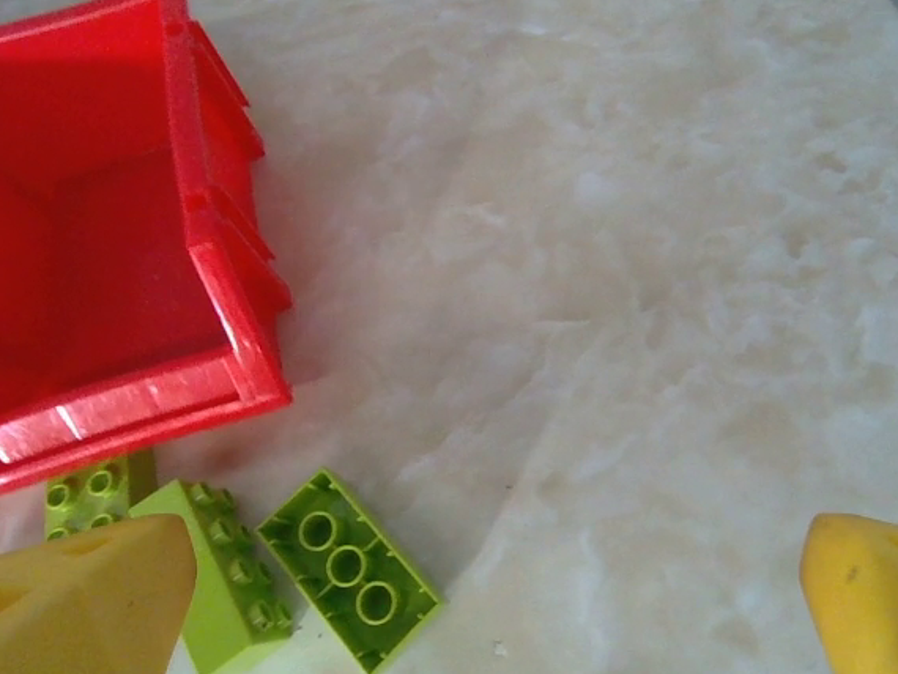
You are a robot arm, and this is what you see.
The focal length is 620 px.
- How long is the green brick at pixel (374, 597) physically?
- roughly 64 millimetres
